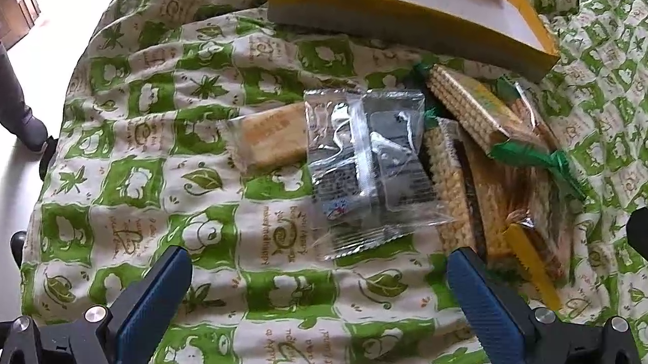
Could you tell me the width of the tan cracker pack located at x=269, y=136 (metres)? approximately 0.050m
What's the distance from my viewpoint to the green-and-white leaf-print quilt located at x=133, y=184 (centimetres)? approximately 15.7cm
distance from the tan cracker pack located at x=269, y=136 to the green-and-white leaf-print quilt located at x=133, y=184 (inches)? approximately 3.5in
